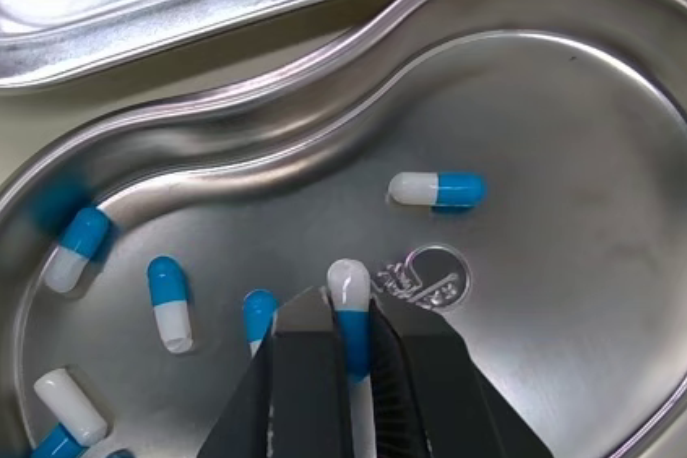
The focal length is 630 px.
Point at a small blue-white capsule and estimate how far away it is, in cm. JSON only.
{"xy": [80, 242], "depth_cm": 13.9}
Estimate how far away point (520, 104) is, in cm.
15.2
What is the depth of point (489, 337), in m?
0.143
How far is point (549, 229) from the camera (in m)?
0.148
